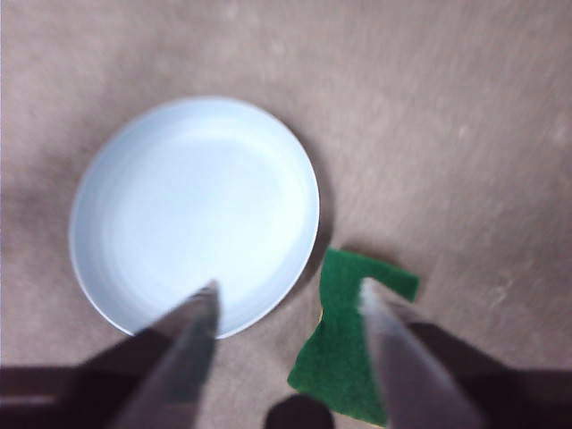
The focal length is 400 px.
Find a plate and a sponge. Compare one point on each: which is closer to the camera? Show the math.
Plate: pixel (199, 194), depth ≈ 34.0 cm
Sponge: pixel (331, 371), depth ≈ 26.0 cm
Compare the depths: 26.0 < 34.0
Closer to the camera: sponge
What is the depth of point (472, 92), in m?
0.345
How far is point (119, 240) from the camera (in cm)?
33.2
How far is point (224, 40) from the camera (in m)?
0.395
